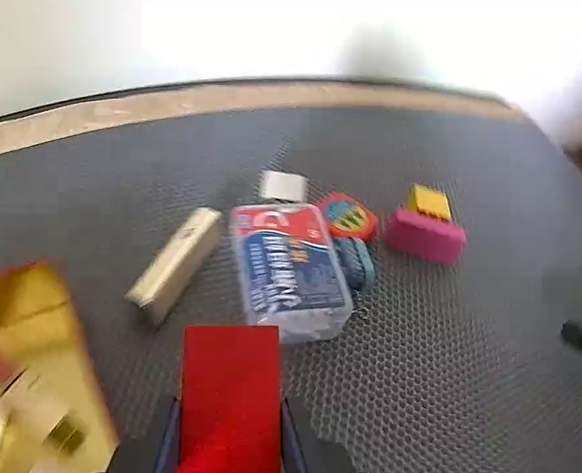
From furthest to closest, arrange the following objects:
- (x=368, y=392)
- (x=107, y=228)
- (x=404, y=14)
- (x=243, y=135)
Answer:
(x=404, y=14)
(x=243, y=135)
(x=107, y=228)
(x=368, y=392)

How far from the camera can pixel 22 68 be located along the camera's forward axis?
13.57 inches

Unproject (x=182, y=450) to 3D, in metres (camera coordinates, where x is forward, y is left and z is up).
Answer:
(0.099, 0.030, -0.060)

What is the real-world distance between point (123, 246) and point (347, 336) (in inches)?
6.11

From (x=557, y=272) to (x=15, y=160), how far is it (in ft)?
1.66

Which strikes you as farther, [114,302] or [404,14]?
[404,14]

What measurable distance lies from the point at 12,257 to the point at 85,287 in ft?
0.21

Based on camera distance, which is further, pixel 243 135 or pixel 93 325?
pixel 243 135

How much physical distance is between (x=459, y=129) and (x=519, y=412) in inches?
13.54

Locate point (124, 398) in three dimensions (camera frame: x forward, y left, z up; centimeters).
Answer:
(18.5, 8.5, -8.3)

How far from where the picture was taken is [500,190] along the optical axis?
391mm

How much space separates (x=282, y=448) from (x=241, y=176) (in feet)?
0.80

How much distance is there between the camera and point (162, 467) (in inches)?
3.01

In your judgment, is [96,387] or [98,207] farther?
[98,207]

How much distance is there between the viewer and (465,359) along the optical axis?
244mm

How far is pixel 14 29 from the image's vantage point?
309mm

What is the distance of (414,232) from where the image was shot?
287 millimetres

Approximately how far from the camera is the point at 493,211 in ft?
1.19

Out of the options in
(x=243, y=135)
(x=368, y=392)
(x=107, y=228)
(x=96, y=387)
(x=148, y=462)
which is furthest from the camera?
(x=243, y=135)

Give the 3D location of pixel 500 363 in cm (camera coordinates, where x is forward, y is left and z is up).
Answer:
(24.7, -14.9, -8.1)

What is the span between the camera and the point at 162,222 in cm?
27.0

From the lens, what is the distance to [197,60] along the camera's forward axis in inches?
17.29

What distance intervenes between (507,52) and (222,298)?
667mm
